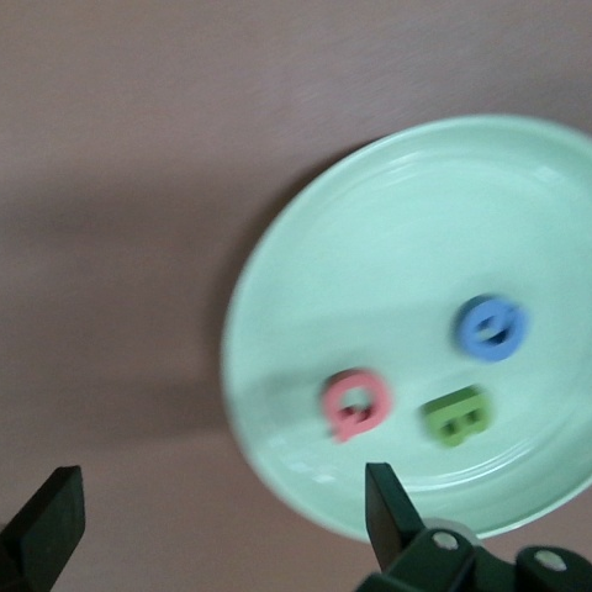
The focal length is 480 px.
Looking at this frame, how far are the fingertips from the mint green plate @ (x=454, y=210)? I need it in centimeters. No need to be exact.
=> 15
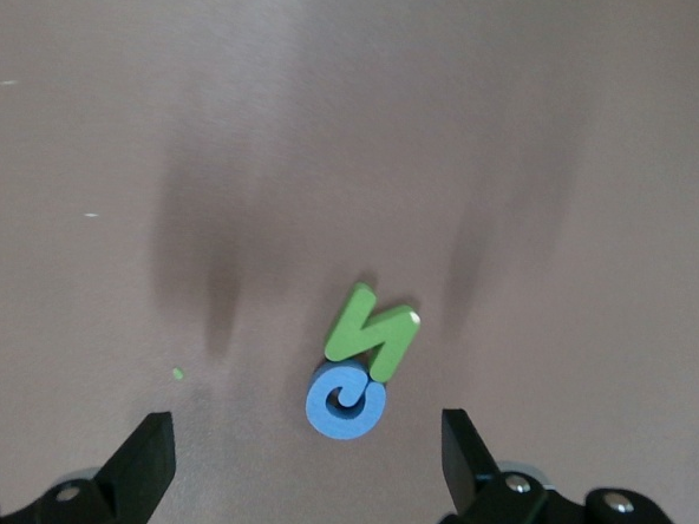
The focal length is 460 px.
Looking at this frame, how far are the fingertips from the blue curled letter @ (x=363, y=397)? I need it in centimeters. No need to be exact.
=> 3
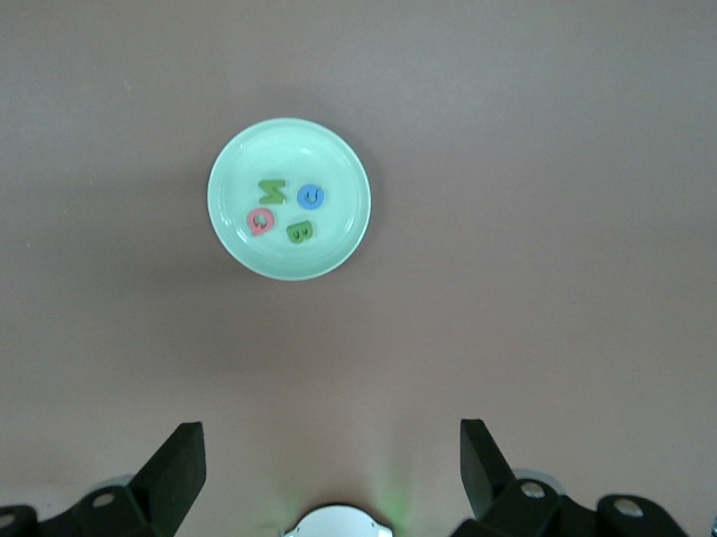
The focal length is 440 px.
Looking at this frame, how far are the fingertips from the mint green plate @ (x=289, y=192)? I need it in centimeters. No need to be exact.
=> 42
